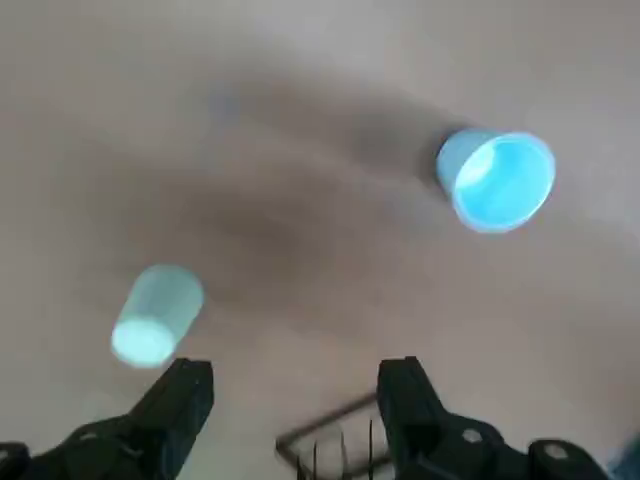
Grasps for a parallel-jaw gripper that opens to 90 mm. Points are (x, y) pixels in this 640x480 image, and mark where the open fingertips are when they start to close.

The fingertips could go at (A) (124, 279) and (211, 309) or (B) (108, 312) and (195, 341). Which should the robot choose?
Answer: B

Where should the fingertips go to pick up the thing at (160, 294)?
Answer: [[112, 302], [195, 337]]

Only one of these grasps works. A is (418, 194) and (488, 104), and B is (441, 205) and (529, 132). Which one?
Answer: B

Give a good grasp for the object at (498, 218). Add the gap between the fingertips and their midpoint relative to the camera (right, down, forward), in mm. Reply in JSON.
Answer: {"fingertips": [[444, 206], [508, 123]], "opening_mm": 90, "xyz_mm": [140, -71, 354]}

